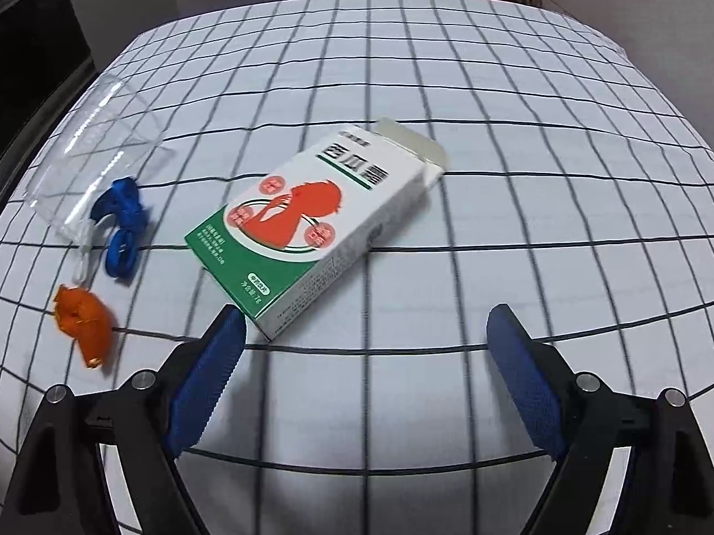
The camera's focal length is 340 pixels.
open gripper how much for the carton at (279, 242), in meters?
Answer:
0.052
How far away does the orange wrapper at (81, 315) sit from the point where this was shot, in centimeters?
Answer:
11.2
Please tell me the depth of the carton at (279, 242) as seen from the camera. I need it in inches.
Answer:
4.9
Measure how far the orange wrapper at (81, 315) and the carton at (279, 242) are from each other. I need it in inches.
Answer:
4.1
